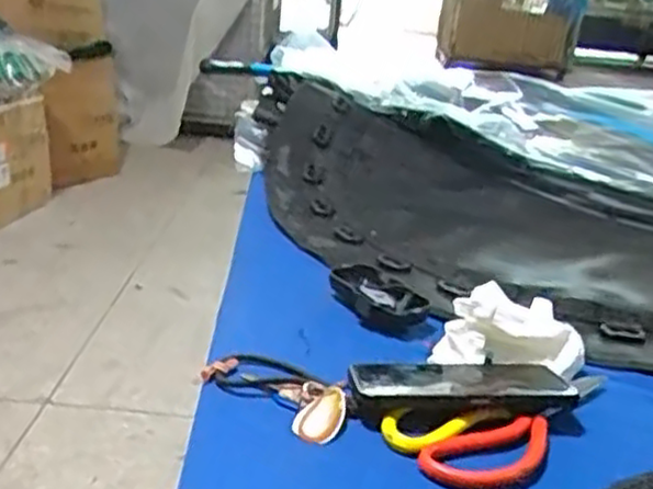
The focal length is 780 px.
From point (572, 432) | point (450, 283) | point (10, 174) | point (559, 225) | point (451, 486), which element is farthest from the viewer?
point (10, 174)

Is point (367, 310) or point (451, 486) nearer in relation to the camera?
point (451, 486)

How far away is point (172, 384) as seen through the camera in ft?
6.054

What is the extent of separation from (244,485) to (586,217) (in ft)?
2.409

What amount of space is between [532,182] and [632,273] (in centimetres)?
21.7

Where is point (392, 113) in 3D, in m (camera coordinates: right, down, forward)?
(0.095, -0.189, 1.126)

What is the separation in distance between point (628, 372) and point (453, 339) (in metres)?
0.152

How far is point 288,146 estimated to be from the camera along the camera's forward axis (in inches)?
42.82

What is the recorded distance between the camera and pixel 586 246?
101.3 centimetres

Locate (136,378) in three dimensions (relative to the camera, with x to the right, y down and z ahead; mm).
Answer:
(-458, 324, 1884)

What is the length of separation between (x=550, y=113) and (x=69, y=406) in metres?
1.239

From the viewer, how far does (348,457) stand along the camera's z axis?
0.534m

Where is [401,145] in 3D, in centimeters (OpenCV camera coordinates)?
(10.4, -13.9, 109.6)

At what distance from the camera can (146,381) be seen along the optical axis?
187.7 centimetres

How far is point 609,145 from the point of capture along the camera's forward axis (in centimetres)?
129.6

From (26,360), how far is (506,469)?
189.4 centimetres

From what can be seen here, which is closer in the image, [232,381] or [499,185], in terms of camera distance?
[232,381]

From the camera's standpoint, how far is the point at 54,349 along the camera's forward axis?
218.5 cm

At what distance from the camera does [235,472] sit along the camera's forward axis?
20.97 inches

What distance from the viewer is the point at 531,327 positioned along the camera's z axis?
649mm

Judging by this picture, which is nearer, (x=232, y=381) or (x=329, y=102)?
(x=232, y=381)

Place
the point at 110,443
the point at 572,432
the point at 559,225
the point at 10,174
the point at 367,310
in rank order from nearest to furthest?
the point at 572,432
the point at 367,310
the point at 559,225
the point at 110,443
the point at 10,174

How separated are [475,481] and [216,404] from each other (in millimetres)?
197
